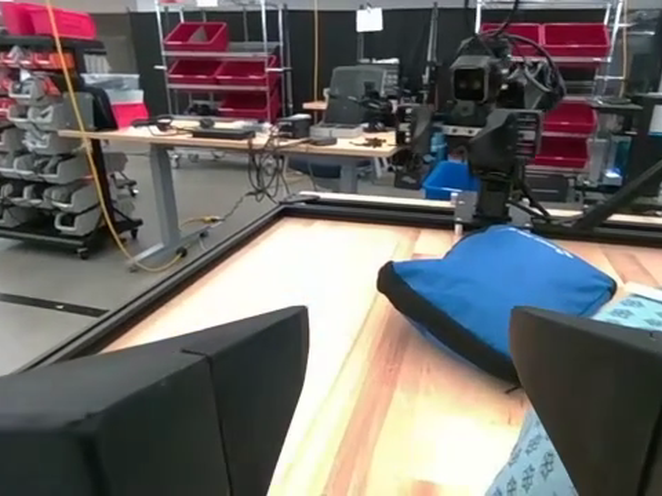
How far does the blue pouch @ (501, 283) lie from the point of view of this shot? 0.40 metres
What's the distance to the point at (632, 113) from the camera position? 3.28 metres
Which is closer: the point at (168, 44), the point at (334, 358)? The point at (334, 358)
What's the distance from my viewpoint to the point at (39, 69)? 2.53 metres
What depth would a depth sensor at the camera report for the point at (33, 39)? 2.47 metres
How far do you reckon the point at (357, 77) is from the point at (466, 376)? 2.58 metres
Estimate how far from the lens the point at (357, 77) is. 2.69 metres
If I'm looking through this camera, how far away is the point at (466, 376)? 0.38 metres
